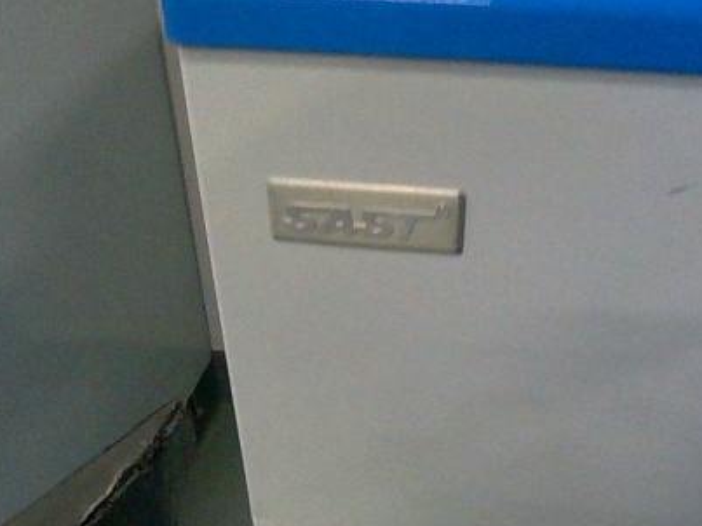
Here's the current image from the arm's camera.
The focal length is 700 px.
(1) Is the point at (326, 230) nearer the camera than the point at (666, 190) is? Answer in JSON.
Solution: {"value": false}
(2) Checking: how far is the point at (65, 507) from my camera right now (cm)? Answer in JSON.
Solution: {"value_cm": 7.7}
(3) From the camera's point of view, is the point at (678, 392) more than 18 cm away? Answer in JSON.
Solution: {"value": true}
